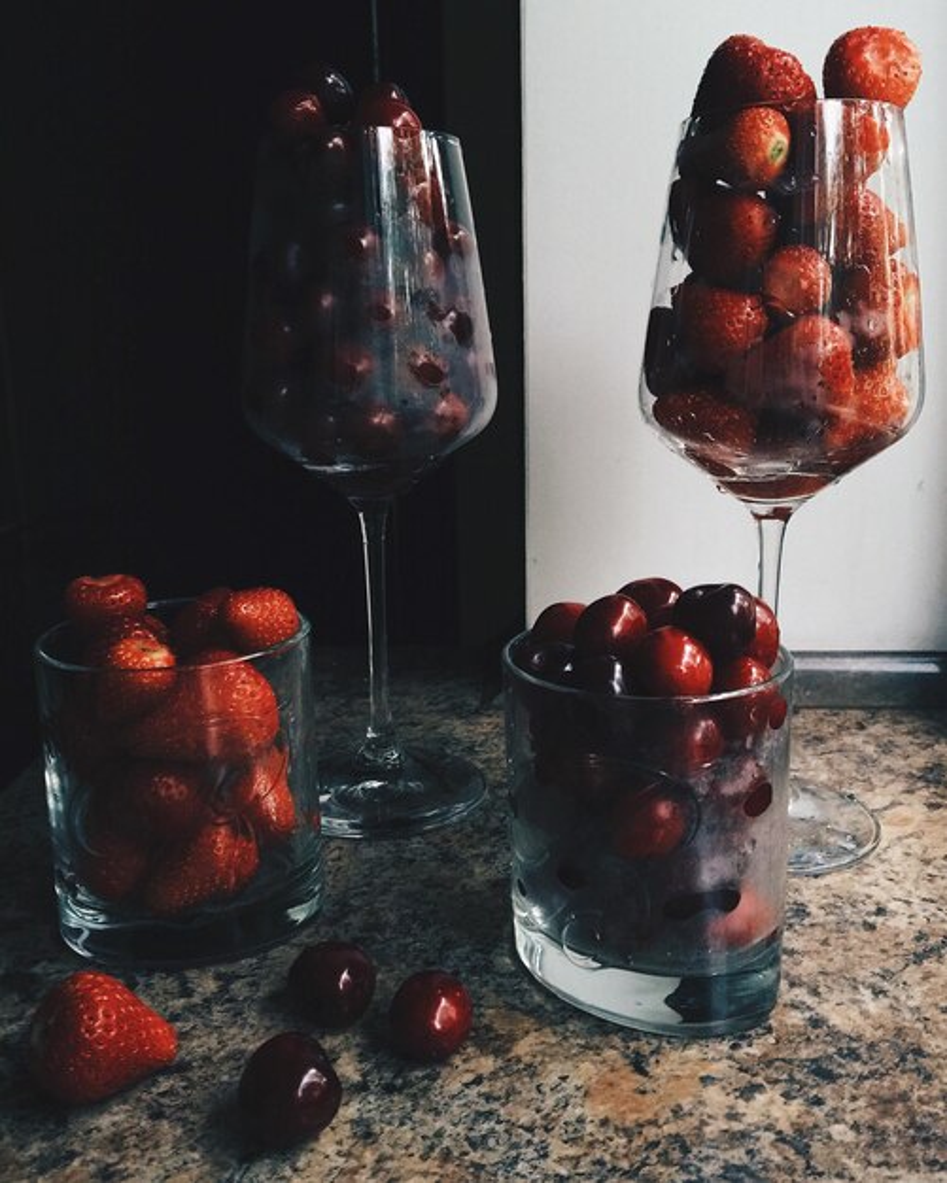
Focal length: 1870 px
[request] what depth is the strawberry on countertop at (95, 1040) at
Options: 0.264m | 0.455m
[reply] 0.455m
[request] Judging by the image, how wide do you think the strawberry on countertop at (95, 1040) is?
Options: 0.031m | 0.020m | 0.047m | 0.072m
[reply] 0.031m
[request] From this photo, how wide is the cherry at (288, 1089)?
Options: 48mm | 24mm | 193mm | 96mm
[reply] 24mm
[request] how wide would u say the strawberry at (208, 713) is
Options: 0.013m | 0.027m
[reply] 0.027m
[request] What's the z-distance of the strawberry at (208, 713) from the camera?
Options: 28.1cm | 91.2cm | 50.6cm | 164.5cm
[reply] 50.6cm
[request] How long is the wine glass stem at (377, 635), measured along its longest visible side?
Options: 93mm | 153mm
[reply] 93mm
